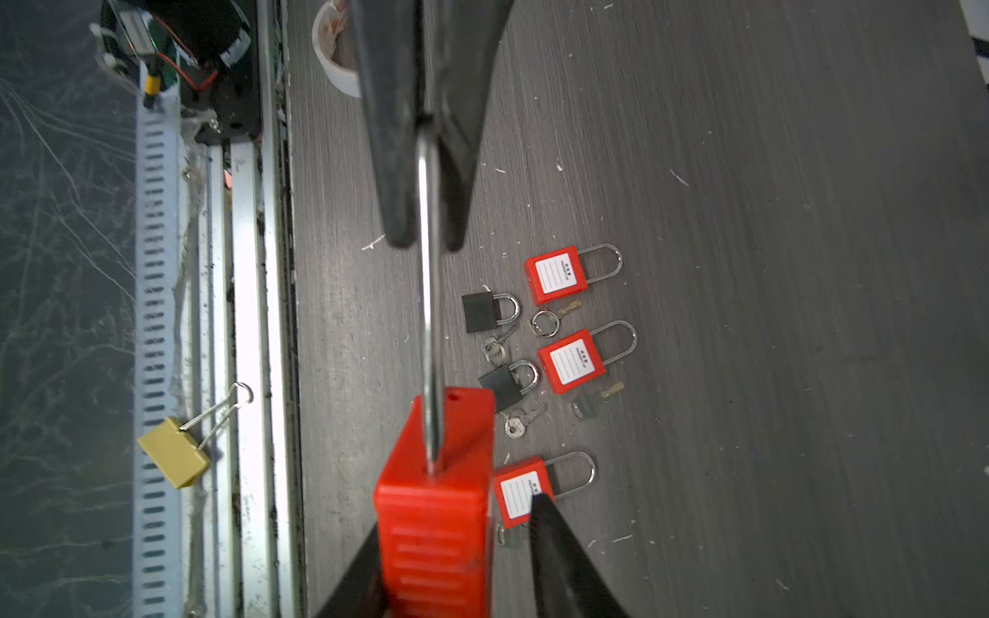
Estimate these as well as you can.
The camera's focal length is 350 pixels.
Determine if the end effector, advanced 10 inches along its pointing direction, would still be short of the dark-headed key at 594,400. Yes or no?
No.
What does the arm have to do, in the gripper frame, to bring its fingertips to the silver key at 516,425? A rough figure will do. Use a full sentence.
The TCP reaches the silver key at 516,425 after a tool-frame translation of 2 inches right, 5 inches down and 7 inches forward.
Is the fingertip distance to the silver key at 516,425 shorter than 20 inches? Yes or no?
Yes.
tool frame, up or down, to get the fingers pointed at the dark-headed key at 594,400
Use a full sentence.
In gripper coordinates, pointing straight at the dark-headed key at 594,400 requires the gripper to move down.
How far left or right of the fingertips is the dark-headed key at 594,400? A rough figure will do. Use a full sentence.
With respect to the gripper tips, the lateral displacement of the dark-headed key at 594,400 is 4 inches right.
